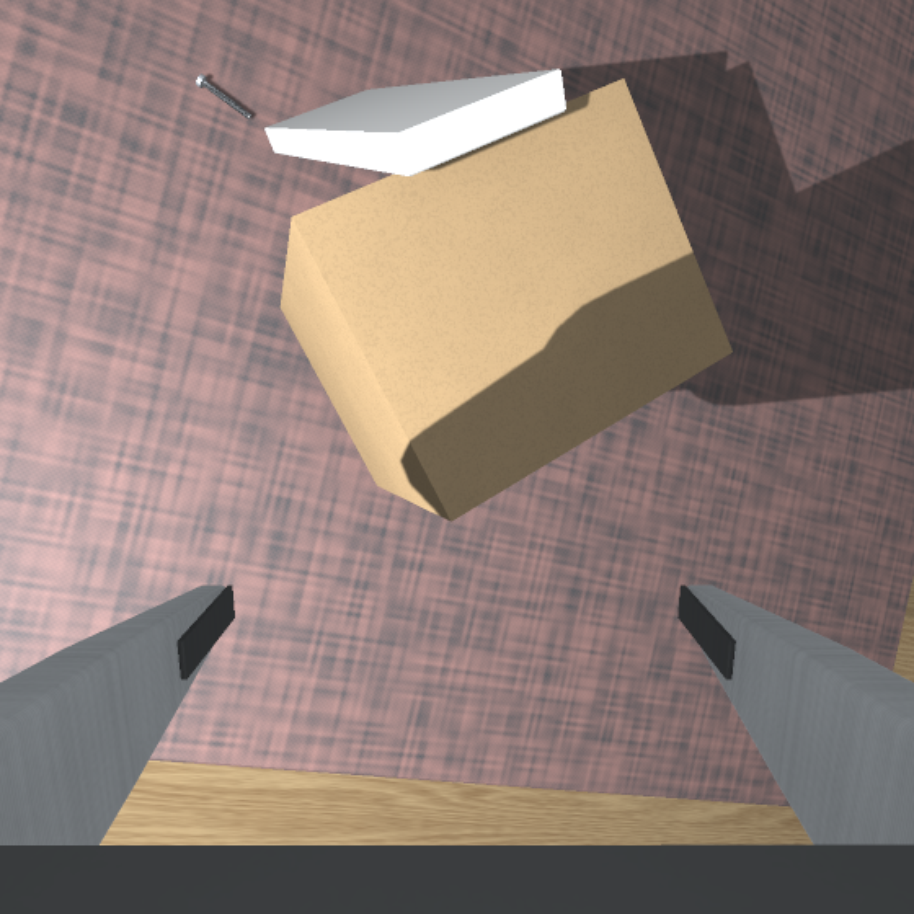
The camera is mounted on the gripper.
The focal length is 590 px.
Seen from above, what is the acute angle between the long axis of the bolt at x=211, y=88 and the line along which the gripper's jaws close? 32°
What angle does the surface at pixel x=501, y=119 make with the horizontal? 27°
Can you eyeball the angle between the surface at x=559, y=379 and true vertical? 90°
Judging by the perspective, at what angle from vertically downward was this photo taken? 18°
